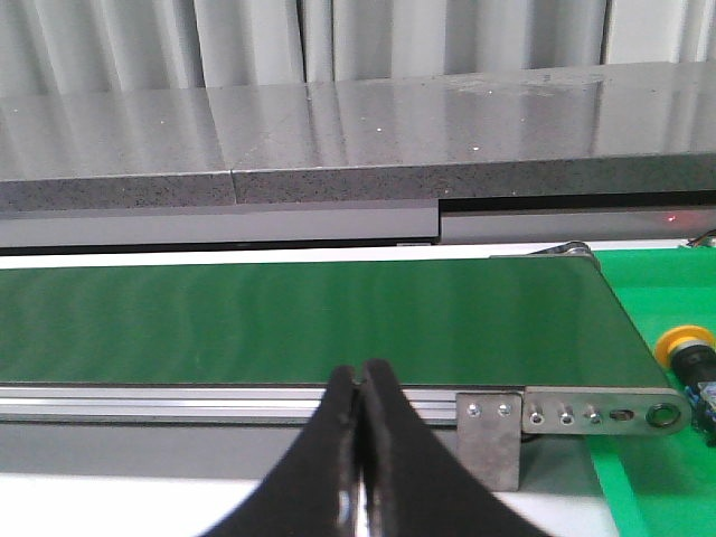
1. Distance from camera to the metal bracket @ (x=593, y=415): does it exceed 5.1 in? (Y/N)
Y
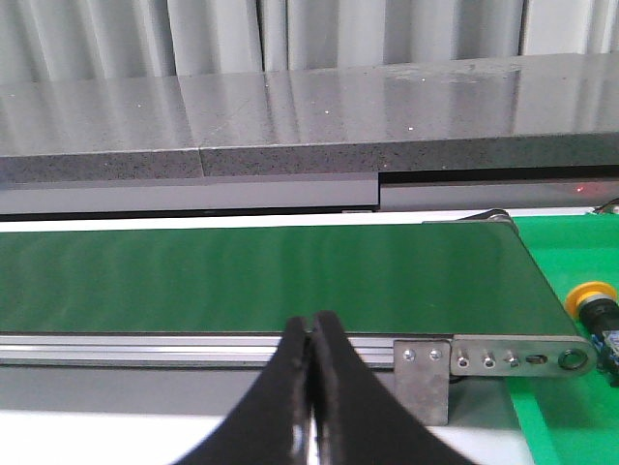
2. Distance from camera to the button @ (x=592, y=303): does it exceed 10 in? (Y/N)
Y
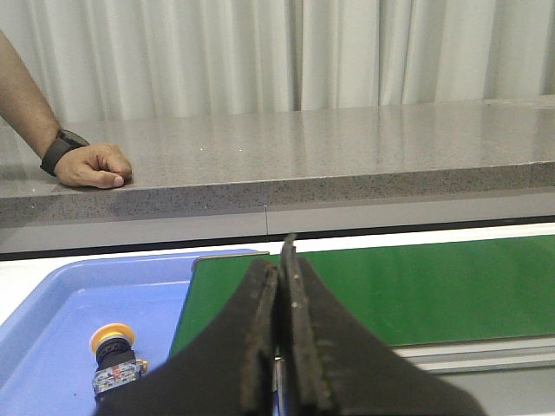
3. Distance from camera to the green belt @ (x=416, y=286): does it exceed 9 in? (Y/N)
Y
